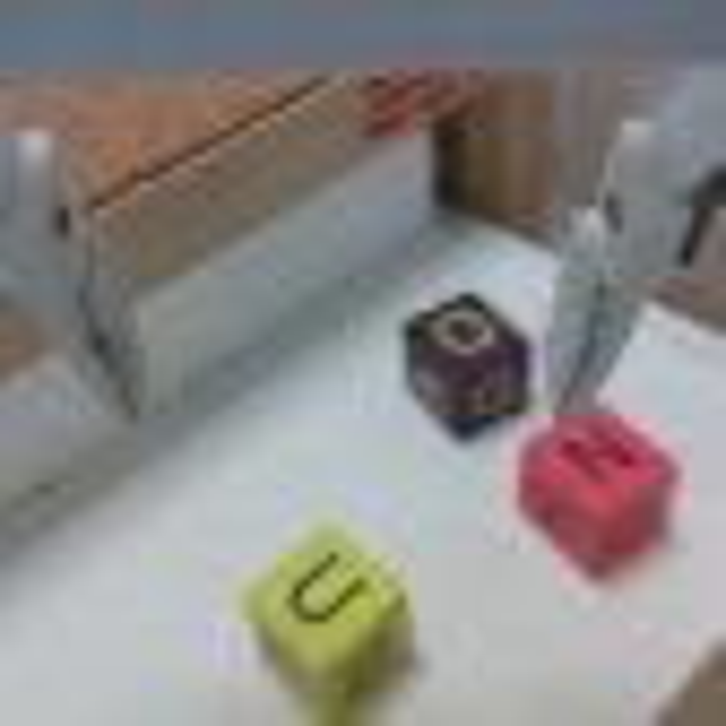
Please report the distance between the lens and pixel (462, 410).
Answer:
0.321 metres.
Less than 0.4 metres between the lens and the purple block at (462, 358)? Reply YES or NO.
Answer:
YES.
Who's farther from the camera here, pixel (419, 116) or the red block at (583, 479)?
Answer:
Pixel (419, 116).
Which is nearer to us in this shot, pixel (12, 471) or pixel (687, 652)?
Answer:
Pixel (687, 652).
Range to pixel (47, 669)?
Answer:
0.281 metres.
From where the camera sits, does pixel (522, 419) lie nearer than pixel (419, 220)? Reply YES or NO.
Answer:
YES.
